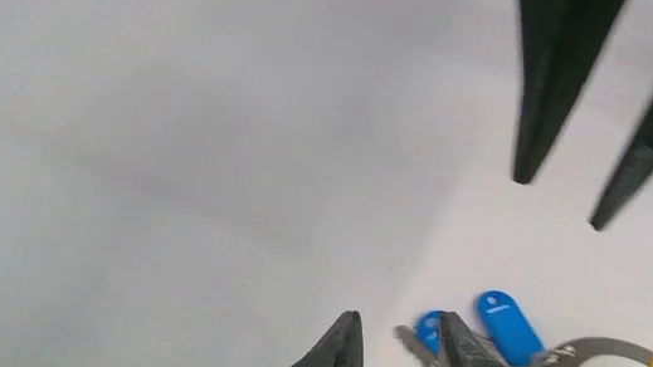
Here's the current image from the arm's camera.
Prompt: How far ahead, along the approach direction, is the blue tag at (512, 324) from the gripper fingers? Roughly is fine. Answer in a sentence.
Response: Depth-wise, along the approach, the blue tag at (512, 324) lies in front of the fingers by 73 mm.

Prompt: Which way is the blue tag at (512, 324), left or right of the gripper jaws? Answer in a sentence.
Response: To line up with the blue tag at (512, 324), the gripper must shift right.

